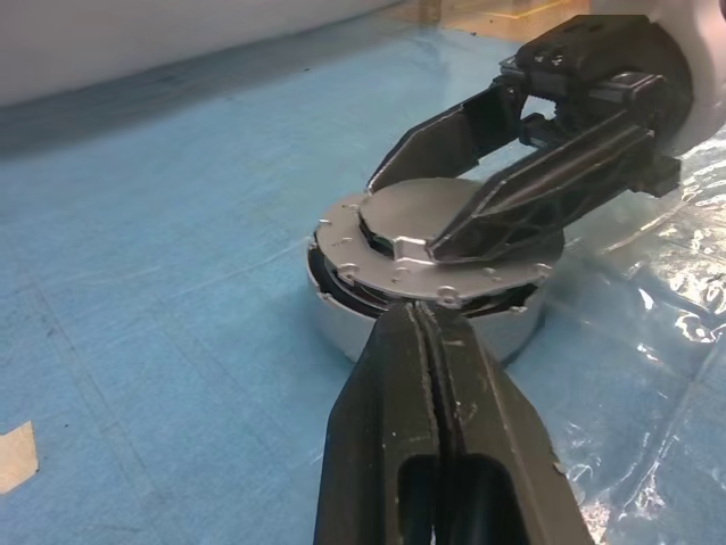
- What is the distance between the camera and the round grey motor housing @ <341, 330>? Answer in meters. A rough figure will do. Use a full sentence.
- The round grey motor housing @ <341, 330> has a depth from the camera of 0.16 m.
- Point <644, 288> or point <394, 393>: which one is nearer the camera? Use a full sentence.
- Out of point <644, 288> and point <394, 393>, closest to the camera is point <394, 393>.
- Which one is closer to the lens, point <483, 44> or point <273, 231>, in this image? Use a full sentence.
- When point <483, 44> and point <273, 231> are compared by distance to the camera, the closer is point <273, 231>.
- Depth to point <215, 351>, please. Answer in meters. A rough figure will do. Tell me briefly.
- The camera is separated from point <215, 351> by 0.19 m.
